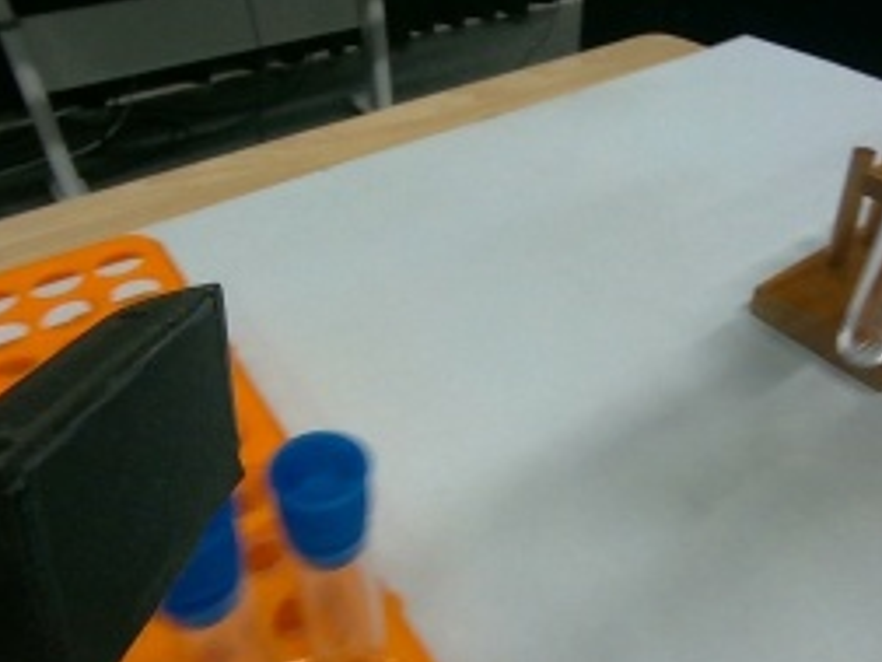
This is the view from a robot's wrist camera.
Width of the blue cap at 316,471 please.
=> 0.013 m.
